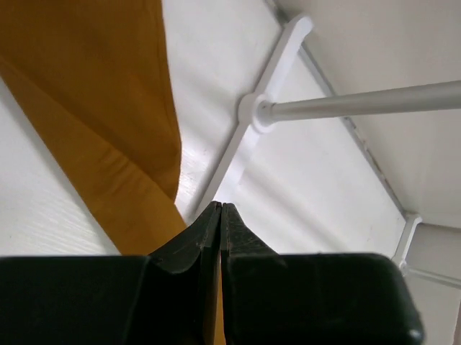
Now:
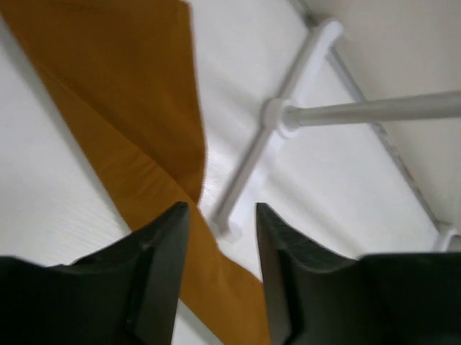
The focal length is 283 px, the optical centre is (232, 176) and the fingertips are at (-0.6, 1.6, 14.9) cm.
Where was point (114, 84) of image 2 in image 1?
[81, 78]
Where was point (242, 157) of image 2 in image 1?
[218, 153]
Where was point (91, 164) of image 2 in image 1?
[59, 162]
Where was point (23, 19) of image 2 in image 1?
out of view
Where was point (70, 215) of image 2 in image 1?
[37, 218]
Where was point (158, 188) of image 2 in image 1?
[132, 185]
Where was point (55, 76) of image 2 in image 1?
[13, 69]
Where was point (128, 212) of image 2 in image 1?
[100, 210]
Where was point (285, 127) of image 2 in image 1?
[260, 122]
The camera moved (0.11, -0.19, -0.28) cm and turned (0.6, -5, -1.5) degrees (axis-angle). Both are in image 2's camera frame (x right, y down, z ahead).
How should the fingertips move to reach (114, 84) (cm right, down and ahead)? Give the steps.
In image 1: (81, 78)
Lens distortion: small
Corrected for the turn = (81, 78) rotated by (-0.6, 5, 1.5) degrees = (114, 82)
Disparity in y = 82 − 84 = -2 px, too small to triangulate
Depth ≈ 28.1 cm
Right of the camera = (x − centre x) × depth / focal length = (114 − 232) × 28.1 / 283 = -11.7 cm
Down from the camera = (y − centre y) × depth / focal length = (84 − 176) × 28.1 / 283 = -9.1 cm
From the fingertips = (right, down, depth) − fingertips = (-11.7, -9.1, 28.1) − (-0.6, 1.6, 14.9) = (-11.1, -10.7, 13.2) cm
If I closed now, would that point be between the fingertips? no
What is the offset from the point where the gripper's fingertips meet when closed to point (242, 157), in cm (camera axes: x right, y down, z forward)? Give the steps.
In image 1: (218, 153)
Lens distortion: small
Corrected for the turn = (218, 153) rotated by (-0.6, 5, 1.5) degrees = (243, 156)
Disparity in x = 243 − 242 = 1 px, too small to triangulate
Depth ≈ 38.2 cm
Right of the camera = (x − centre x) × depth / focal length = (242 − 232) × 38.2 / 283 = 1.3 cm
Down from the camera = (y − centre y) × depth / focal length = (157 − 176) × 38.2 / 283 = -2.6 cm
From the fingertips = (right, down, depth) − fingertips = (1.3, -2.6, 38.2) − (-0.6, 1.6, 14.9) = (1.9, -4.2, 23.3) cm
If I closed now, would that point be between the fingertips? no
